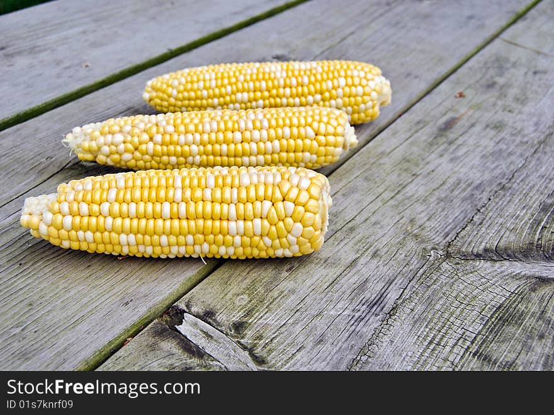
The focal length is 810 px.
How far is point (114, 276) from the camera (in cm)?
46.2
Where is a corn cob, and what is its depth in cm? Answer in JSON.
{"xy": [186, 212], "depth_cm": 45.1}
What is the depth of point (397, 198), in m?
0.524
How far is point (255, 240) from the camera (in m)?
0.454
